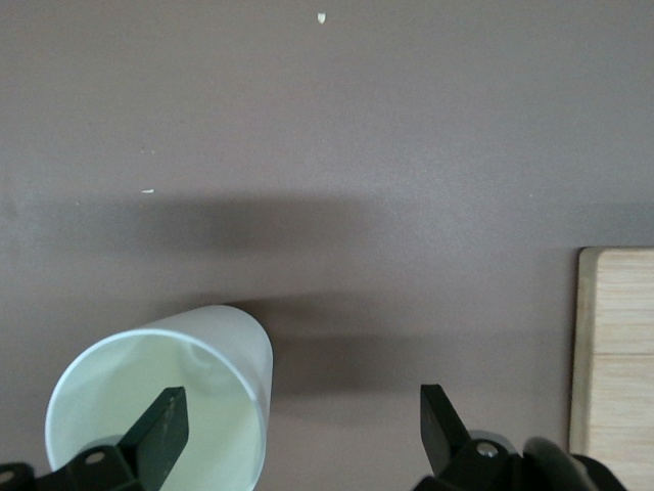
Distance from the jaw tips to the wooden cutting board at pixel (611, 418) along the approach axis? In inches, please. About 1.2 inches.
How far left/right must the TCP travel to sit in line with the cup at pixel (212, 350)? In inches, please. 1.1 inches to the left.
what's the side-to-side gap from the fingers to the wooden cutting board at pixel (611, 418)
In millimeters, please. 154 millimeters to the right.
